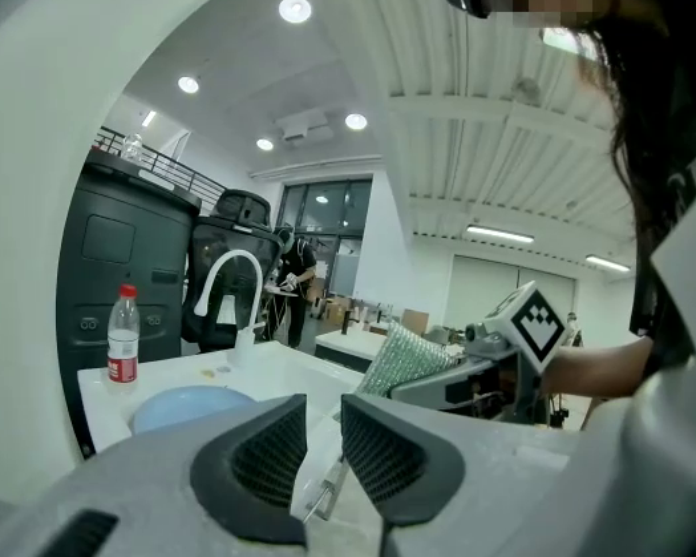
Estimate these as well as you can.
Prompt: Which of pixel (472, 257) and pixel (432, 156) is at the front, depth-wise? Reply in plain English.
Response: Pixel (432, 156) is nearer.

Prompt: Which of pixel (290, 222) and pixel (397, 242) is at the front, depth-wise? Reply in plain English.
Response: Pixel (397, 242) is nearer.

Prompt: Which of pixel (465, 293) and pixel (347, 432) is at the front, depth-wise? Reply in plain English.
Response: Pixel (347, 432) is nearer.

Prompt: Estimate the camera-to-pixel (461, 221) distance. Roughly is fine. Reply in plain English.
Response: It's roughly 3.9m from the lens.

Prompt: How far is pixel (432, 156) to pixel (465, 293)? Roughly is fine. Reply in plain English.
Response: ~3.6m

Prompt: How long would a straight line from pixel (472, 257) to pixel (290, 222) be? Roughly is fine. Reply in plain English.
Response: It comes to 6.0m.

